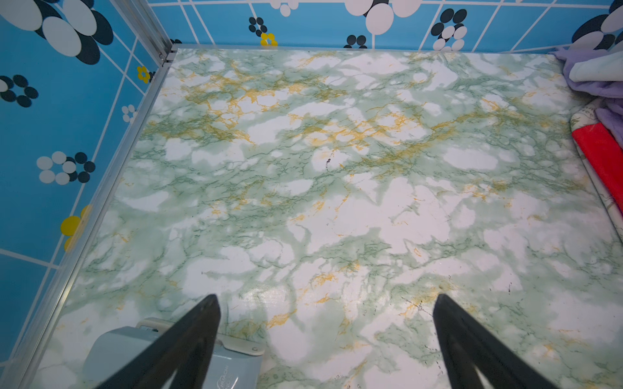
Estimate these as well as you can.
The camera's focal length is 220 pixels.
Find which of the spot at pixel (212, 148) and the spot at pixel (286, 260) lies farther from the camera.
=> the spot at pixel (212, 148)
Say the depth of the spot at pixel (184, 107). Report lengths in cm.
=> 38.9 cm
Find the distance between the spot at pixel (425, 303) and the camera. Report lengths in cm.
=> 26.6 cm
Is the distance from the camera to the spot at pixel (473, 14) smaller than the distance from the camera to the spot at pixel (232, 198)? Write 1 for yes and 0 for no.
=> 0
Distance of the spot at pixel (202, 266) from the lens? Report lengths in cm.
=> 28.1 cm
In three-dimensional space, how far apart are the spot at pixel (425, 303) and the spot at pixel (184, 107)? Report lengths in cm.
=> 47.4 cm
